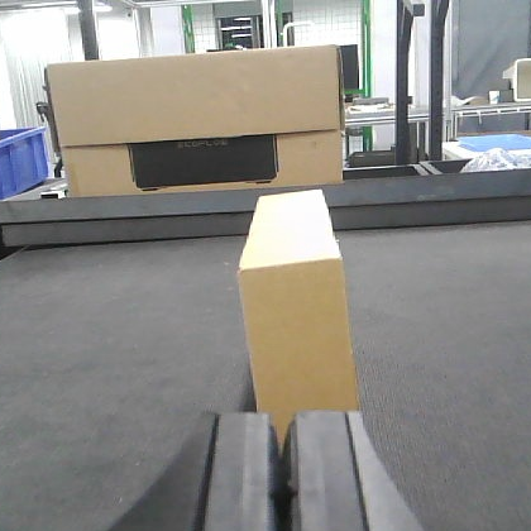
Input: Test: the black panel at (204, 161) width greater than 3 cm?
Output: Yes
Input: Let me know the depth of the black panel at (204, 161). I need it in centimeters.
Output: Approximately 104.7 cm
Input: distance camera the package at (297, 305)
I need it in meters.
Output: Approximately 0.305 m
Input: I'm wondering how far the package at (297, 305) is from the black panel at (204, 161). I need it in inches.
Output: Approximately 30.7 in
